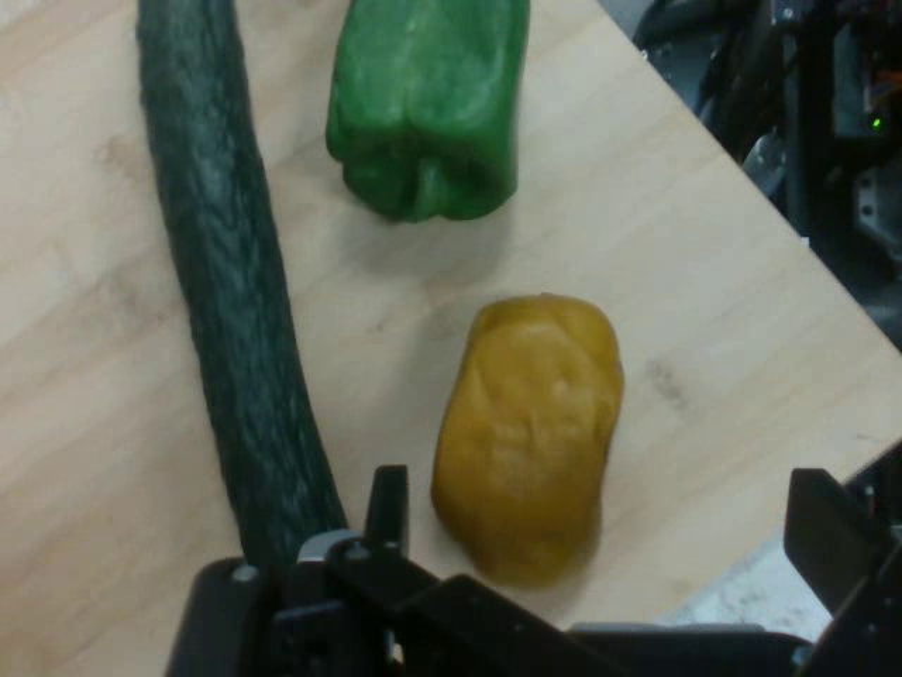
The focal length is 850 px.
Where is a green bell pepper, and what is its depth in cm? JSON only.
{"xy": [429, 99], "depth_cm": 27.8}
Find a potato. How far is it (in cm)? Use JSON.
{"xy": [529, 432], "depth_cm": 26.2}
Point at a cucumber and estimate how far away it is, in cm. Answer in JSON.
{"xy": [233, 310], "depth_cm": 28.9}
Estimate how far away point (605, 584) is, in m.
0.305
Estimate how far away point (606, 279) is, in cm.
32.9
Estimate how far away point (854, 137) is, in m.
0.646
